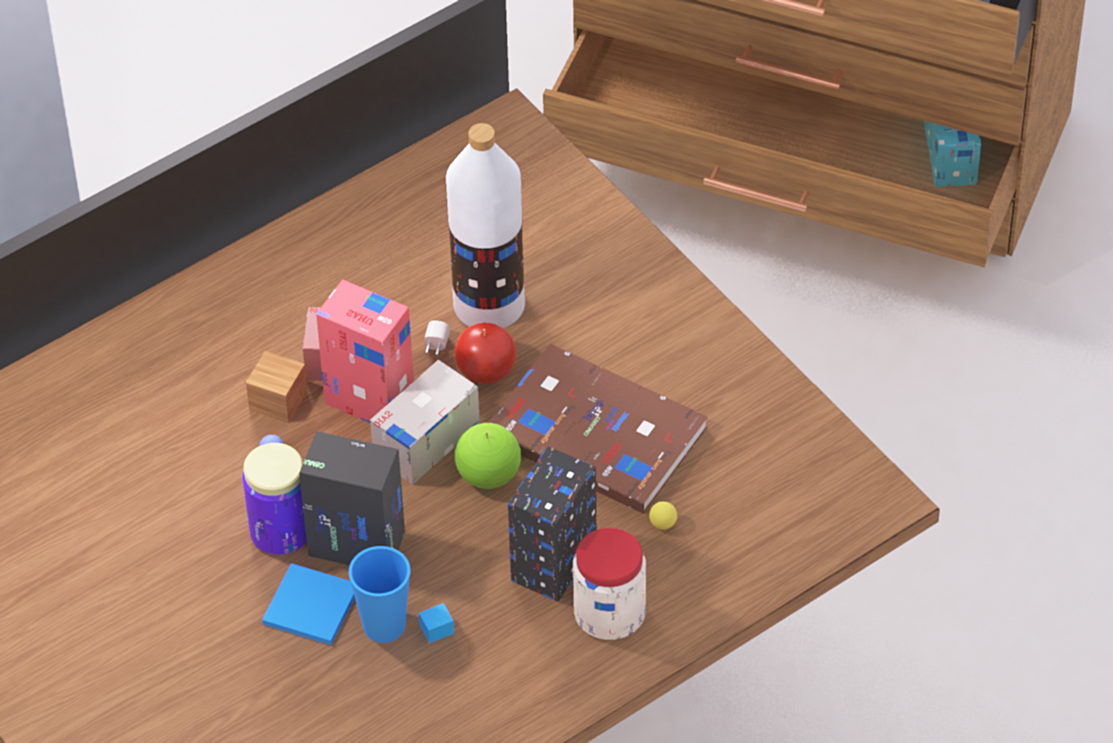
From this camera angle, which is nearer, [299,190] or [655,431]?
[655,431]

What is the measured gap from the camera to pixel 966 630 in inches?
212.74

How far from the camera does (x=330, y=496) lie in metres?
4.40

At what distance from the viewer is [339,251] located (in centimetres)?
479.8

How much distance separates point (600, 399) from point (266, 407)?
40.2 cm

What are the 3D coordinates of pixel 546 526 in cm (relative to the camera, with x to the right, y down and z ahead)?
(-1.1, 17.6, 435.2)

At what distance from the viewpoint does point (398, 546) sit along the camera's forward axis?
14.777 ft

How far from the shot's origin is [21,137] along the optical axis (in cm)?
515.7

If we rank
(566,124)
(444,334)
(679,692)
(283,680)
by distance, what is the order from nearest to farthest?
(283,680) < (444,334) < (679,692) < (566,124)

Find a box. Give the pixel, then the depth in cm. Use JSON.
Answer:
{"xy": [350, 498], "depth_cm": 438.7}

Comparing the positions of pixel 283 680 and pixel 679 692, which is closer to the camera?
pixel 283 680

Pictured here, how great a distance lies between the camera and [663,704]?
533.3cm

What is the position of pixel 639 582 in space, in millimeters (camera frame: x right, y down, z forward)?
(94, 239, 4358)

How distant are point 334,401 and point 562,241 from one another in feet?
1.25

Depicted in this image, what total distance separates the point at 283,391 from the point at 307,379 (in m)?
0.08

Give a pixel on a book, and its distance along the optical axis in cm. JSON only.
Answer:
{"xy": [601, 425], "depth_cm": 459.4}

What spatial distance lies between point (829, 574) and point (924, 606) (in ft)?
3.22

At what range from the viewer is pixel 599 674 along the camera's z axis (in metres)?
4.39

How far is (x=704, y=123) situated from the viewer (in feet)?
19.14
